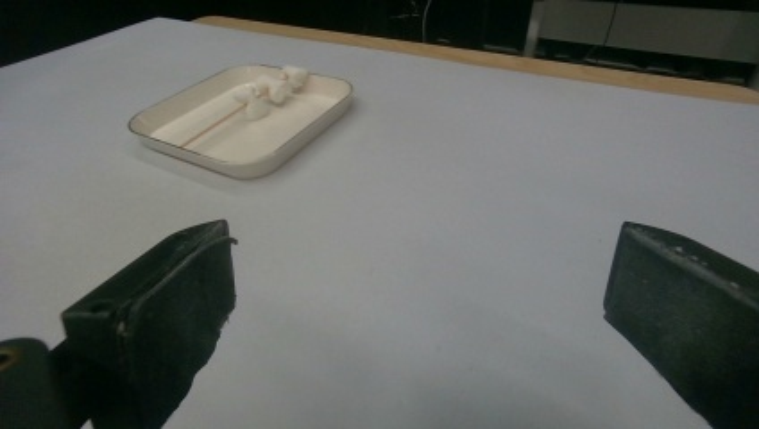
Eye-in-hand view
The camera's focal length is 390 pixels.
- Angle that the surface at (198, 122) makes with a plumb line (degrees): 89
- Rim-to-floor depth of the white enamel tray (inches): 0.7
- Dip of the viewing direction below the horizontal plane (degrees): 42
